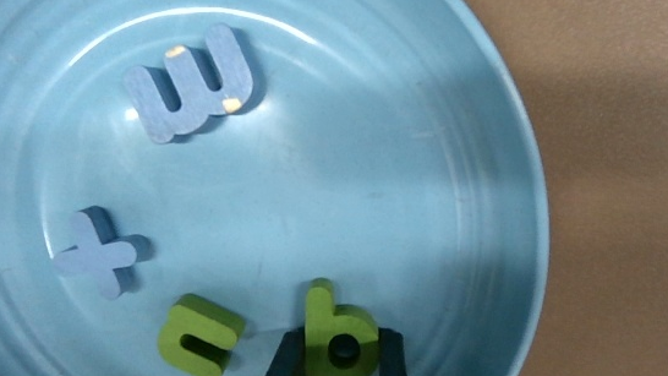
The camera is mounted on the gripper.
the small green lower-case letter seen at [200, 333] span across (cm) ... 2.4
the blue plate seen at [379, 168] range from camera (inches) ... 5.7
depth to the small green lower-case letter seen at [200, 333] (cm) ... 15.6
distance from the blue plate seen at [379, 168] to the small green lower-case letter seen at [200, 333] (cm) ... 8.0
